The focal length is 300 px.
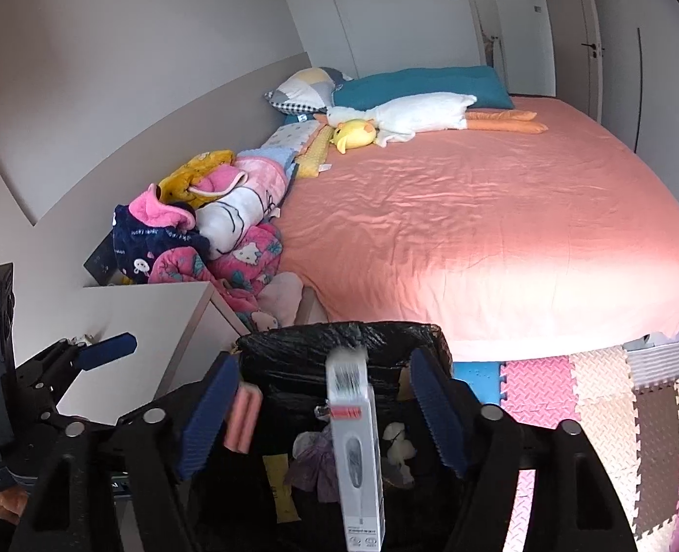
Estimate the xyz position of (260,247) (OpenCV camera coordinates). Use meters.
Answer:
(-0.213, -0.076, 0.789)

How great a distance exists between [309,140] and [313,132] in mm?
97

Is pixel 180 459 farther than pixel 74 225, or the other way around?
pixel 74 225

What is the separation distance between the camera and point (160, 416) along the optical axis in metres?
0.07

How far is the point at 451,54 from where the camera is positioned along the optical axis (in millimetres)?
2005

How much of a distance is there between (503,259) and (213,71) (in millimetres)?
1401

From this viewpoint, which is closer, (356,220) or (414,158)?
(356,220)

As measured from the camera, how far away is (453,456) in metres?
0.07

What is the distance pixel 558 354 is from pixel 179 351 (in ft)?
3.52

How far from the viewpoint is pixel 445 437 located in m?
0.08

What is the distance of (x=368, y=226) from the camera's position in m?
0.89

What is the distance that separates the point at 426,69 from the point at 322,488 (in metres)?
2.05

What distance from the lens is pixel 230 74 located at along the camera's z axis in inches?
47.09

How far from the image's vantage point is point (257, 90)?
143.0cm

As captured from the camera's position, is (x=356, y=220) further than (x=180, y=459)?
Yes

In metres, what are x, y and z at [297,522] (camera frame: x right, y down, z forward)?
(-0.066, 0.423, 0.382)

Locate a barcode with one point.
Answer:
(348, 376)

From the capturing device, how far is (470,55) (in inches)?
77.43
